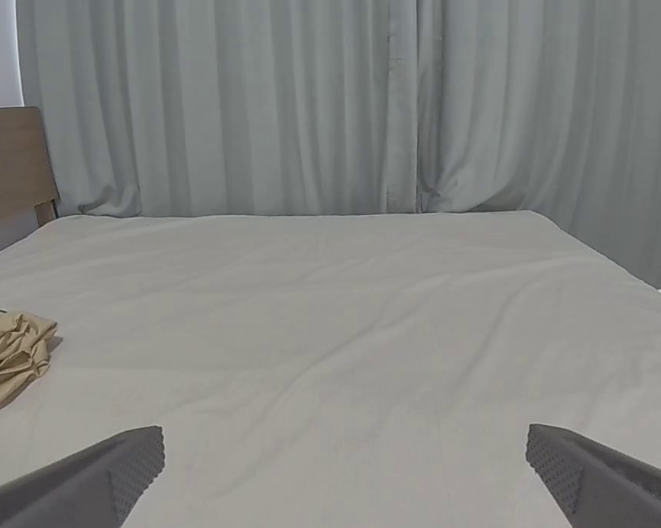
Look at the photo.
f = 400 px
Straight-line distance, point (603, 228) to point (403, 217), in feet? Format: JSON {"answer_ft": 2.8}
Could you estimate how far point (550, 398) is from the camera, in feet? Format: JSON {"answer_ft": 1.6}
How distant is point (577, 82) from point (205, 288), in feet? Format: JSON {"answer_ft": 4.7}
From the camera, how far is point (577, 82), in feet? Format: JSON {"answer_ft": 4.0}
Let me know the depth of point (127, 136). Give it in feet. Format: JSON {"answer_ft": 4.7}
Can you tell how far point (523, 69) is from the camera, in feet? Format: JSON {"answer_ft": 3.9}
Next, the distance between point (127, 136) and point (550, 398). Give it in feet. Format: JSON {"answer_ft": 5.3}
